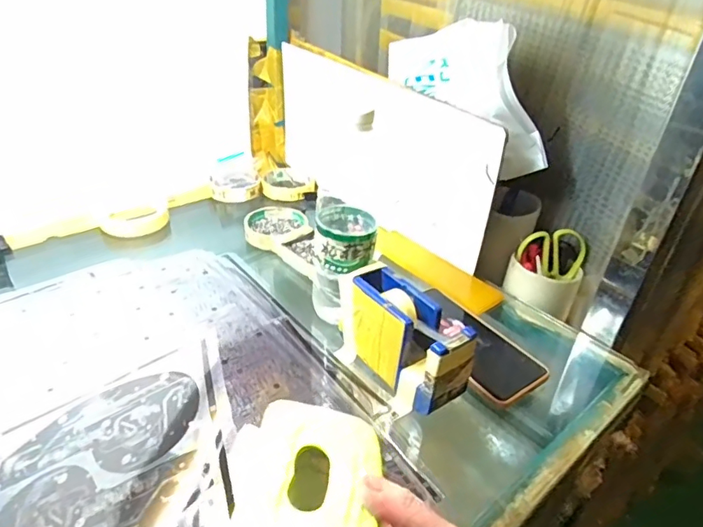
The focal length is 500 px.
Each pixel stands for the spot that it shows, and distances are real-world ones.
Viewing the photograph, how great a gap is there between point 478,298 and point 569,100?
0.853 feet

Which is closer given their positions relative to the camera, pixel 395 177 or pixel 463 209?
pixel 463 209

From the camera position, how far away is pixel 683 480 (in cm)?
121.9

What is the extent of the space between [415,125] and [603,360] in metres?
0.347

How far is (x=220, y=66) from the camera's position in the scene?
787 millimetres

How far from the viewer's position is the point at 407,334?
0.427m

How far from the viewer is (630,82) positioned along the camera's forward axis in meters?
0.525

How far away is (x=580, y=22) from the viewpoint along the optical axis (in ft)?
1.845

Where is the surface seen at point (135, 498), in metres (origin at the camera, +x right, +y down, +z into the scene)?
(-0.117, 0.127, 0.272)

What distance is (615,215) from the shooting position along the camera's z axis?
1.867 feet

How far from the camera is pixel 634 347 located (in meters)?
0.597

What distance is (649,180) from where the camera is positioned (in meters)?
0.463

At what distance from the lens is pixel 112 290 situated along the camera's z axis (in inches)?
22.18

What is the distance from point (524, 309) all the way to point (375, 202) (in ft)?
0.848

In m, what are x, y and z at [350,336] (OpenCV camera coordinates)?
(-0.001, 0.072, 0.498)

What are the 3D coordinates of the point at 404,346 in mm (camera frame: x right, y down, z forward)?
(46, 72, 434)

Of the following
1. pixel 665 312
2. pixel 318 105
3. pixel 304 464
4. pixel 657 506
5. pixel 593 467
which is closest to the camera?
pixel 304 464

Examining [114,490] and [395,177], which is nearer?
[114,490]

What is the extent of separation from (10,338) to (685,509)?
4.801ft

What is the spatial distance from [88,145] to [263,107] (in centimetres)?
27.7

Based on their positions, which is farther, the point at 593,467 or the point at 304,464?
the point at 593,467

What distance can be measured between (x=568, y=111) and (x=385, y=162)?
0.772ft

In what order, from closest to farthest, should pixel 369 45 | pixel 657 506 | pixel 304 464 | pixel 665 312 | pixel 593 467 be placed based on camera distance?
pixel 304 464 < pixel 593 467 < pixel 665 312 < pixel 369 45 < pixel 657 506
